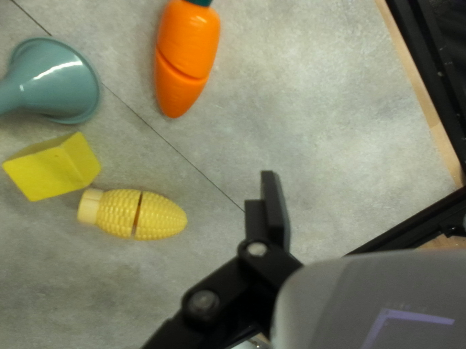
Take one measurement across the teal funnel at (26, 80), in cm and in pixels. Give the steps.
Real size ≈ 4.2 cm
Edge pixels: (26, 40), (27, 111)
Size in the image = √((27 − 26)² + (111 − 40)²) = 71 px
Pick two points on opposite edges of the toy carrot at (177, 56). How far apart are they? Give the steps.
Real size ≈ 3.2 cm
Edge pixels: (155, 53), (213, 62)
Size in the image = √((213 − 155)² + (62 − 53)²) = 59 px
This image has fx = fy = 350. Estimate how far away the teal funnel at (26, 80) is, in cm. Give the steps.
Depth = focal length × real size ÷ size in the image = 350 × 4.2 ÷ 71 = 20.7 cm
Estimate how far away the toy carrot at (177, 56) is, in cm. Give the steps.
Depth = focal length × real size ÷ size in the image = 350 × 3.2 ÷ 59 = 19.0 cm
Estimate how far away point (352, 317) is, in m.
0.069
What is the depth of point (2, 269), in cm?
30.4
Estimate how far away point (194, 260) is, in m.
0.328
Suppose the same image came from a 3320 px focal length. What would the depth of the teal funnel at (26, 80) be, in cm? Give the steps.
Depth = focal length × real size ÷ size in the image = 3320 × 4.2 ÷ 71 = 196.4 cm
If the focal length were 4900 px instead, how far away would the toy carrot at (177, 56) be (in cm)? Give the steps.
Depth = focal length × real size ÷ size in the image = 4900 × 3.2 ÷ 59 = 265.8 cm
